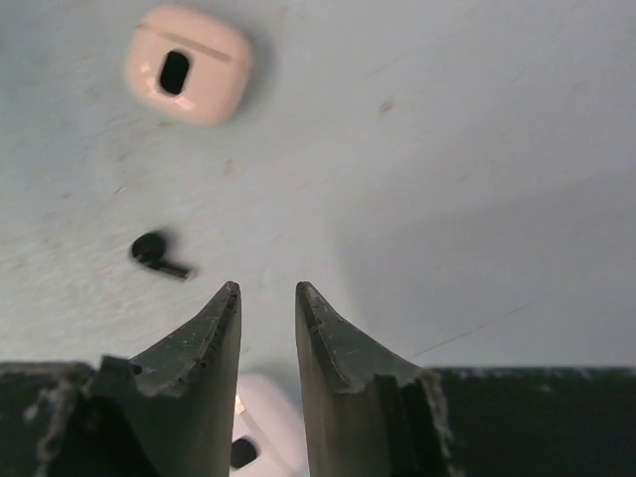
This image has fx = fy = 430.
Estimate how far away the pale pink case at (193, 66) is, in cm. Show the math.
Physical size ~ 5.2 cm
Edges: (132, 42), (245, 87)
Size in pixels = sqrt((245 - 132)**2 + (87 - 42)**2) = 122 px
Depth = focal length * physical size / size in pixels = 430 * 5.2 / 122 = 18.3 cm
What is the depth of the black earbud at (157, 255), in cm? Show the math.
Physical size ~ 2.8 cm
Edges: (139, 237), (180, 278)
Size in pixels = sqrt((180 - 139)**2 + (278 - 237)**2) = 58 px
Depth = focal length * physical size / size in pixels = 430 * 2.8 / 58 = 20.8 cm
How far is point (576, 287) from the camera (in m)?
0.191
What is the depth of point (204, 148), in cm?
20.5
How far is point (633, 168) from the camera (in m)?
0.183
